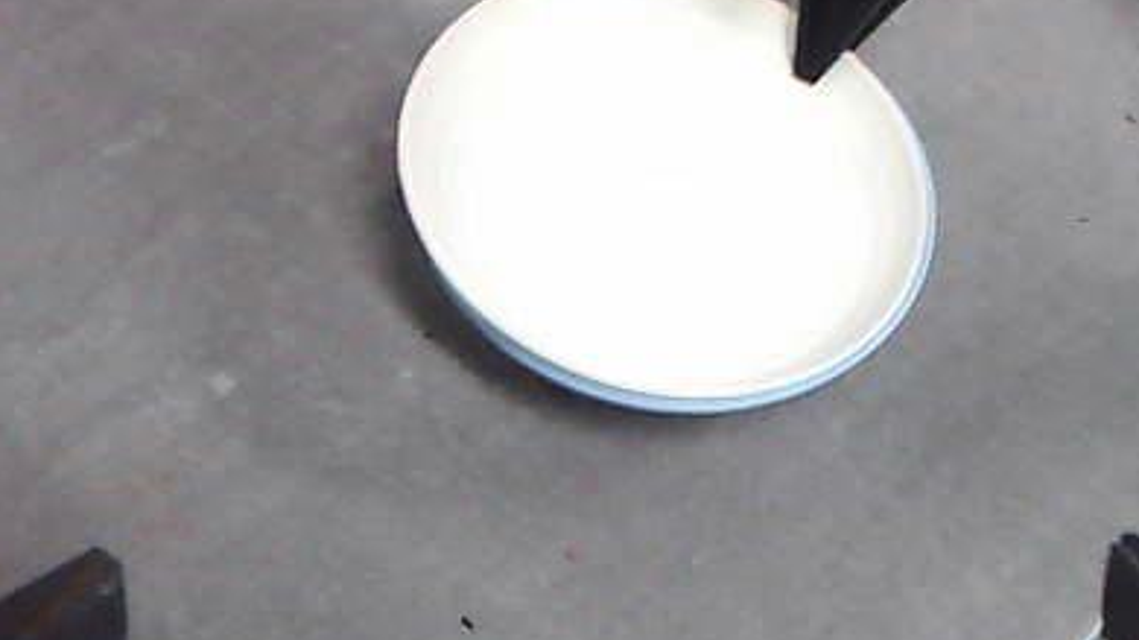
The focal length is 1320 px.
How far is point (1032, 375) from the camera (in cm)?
53.1
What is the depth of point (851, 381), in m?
0.521
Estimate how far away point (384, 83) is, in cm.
60.9
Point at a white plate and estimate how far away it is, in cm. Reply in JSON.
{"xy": [679, 229], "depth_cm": 53.6}
